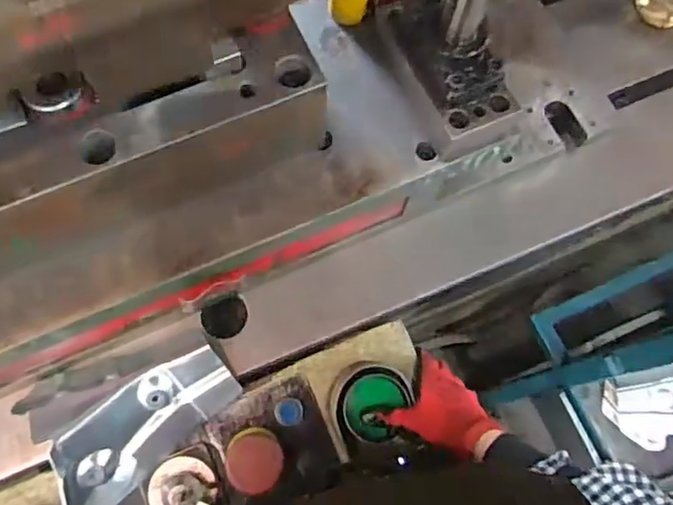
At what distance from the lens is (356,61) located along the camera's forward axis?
0.586m

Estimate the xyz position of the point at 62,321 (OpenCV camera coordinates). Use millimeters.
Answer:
(-234, 58, 499)

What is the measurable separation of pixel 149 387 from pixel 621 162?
60.4 centimetres

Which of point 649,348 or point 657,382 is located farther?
point 657,382

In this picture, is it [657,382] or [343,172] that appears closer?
[343,172]

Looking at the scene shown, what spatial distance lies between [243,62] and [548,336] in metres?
0.837

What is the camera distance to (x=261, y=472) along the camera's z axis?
1.954 feet

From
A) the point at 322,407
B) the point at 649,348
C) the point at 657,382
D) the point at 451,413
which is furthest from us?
the point at 657,382

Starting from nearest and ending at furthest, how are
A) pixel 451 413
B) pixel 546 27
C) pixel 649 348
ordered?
1. pixel 451 413
2. pixel 546 27
3. pixel 649 348

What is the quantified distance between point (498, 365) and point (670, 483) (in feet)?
2.540

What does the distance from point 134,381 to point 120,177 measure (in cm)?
23.0

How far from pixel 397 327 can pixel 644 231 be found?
1.202m

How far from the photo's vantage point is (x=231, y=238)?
1.732 ft

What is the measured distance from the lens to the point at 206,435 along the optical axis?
24.15 inches

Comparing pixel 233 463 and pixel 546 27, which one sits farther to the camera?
pixel 546 27

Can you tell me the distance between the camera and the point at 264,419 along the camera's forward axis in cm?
63.1

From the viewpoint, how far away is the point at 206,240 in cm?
52.0

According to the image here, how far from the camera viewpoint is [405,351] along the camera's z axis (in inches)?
25.80

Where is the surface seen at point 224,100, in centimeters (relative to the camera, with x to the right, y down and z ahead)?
(-8.8, -11.9, 45.6)

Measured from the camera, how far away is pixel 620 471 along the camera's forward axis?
0.475 meters

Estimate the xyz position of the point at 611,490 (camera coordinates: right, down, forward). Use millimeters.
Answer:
(198, 172, 452)

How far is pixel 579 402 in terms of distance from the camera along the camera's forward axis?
41.65 inches

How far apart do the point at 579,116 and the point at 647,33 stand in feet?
0.560
